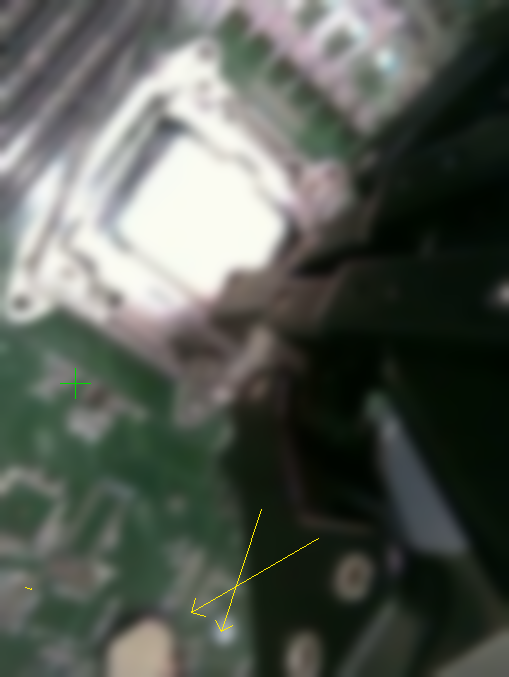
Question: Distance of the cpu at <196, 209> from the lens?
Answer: 166 mm

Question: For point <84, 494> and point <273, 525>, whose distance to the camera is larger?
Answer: Point <84, 494>

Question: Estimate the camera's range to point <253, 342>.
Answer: 136 mm

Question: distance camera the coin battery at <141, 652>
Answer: 158 mm

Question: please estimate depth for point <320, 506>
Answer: 88 mm

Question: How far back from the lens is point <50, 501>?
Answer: 154 mm

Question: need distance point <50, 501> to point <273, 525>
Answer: 89 mm

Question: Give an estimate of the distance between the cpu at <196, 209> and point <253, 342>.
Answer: 52 mm

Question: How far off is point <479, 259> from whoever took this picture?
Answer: 70 mm

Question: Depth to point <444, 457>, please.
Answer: 70 mm

